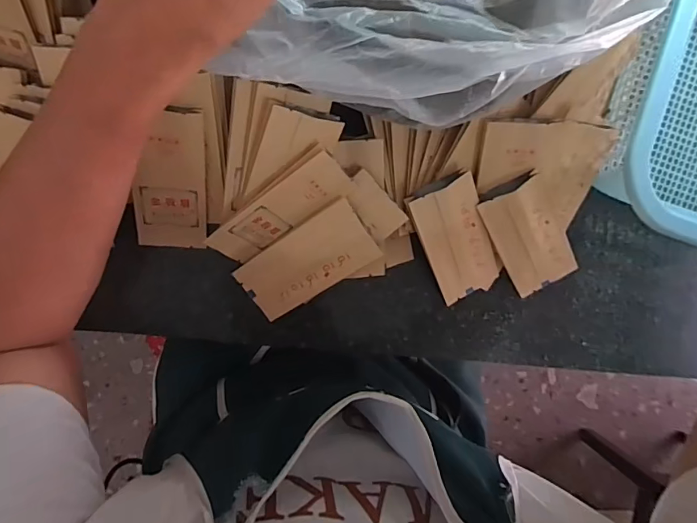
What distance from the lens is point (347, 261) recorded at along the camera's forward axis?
34.7cm

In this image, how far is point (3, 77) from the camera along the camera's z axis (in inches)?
11.50

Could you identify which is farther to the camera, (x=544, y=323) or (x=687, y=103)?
(x=544, y=323)

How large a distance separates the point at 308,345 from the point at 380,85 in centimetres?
23.3

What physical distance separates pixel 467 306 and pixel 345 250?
0.13 meters

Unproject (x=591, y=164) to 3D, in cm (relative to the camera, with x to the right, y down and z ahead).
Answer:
(18.5, -7.4, 36.5)

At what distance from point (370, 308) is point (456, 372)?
0.614 feet

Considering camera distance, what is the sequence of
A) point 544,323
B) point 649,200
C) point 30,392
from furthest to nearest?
point 544,323
point 649,200
point 30,392

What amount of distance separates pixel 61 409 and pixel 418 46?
0.26 m

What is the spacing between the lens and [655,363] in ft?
1.49

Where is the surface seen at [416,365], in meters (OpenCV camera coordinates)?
(0.071, 0.110, 0.488)

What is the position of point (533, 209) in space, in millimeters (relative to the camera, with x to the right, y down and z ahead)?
(141, -40, 360)

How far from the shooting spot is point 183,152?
0.30m

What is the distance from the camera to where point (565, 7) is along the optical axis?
24.7cm

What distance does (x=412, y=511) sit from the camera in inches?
10.07

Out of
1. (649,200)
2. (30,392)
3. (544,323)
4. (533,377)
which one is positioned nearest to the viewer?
(30,392)

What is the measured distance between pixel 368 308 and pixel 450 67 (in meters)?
0.22

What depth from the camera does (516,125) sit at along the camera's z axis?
33.3 cm

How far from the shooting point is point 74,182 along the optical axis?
0.643 ft

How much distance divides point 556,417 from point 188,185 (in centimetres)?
134.6

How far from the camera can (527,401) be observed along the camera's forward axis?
132.4 cm

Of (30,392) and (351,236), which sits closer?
(30,392)
